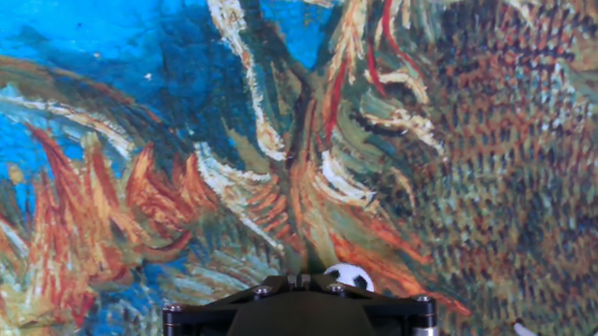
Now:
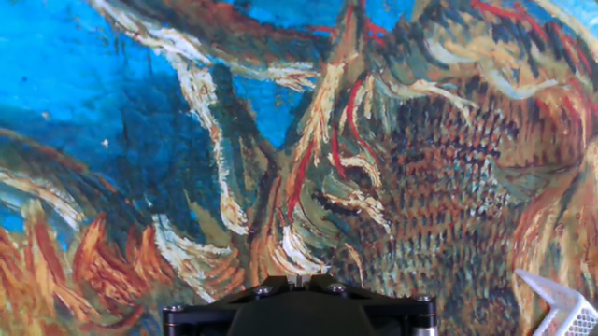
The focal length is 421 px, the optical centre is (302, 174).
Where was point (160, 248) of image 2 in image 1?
[203, 175]
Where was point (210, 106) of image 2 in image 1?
[240, 33]
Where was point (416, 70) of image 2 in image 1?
out of view
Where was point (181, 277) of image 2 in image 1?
[225, 203]
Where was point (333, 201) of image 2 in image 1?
[373, 121]
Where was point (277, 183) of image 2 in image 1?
[312, 106]
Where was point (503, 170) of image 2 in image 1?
[580, 75]
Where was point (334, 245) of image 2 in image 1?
[379, 169]
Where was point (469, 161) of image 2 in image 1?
[535, 67]
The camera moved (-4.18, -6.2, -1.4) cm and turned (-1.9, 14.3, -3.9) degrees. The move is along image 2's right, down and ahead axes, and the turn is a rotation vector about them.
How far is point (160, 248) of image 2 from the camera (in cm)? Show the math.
In image 1: (203, 175)
Lens distortion: small
With the camera's turn undone = (203, 175) rotated by (1.9, -14.3, 3.9) degrees = (83, 149)
Disparity in y = 149 - 248 = -99 px
Pixels from centre = 149 - 174 = -25 px
Depth = (focal length · move down - pixels from centre · move ahead) / disparity = (421 · (-6.2) - (-25) · (-1.4)) / (-99) = (-2610.2 - 35) / (-99) = -2645.2 / (-99) = 26.7 cm
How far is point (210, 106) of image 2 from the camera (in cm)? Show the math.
In image 1: (240, 33)
Lens distortion: small
With the camera's turn undone = (240, 33) rotated by (1.9, -14.3, 3.9) degrees = (136, -1)
Disparity in y = -1 - 106 = -107 px
Pixels from centre = -1 - 174 = -175 px
Depth = (focal length · move down - pixels from centre · move ahead) / disparity = (421 · (-6.2) - (-175) · (-1.4)) / (-107) = (-2610.2 - 245) / (-107) = -2855.2 / (-107) = 26.7 cm
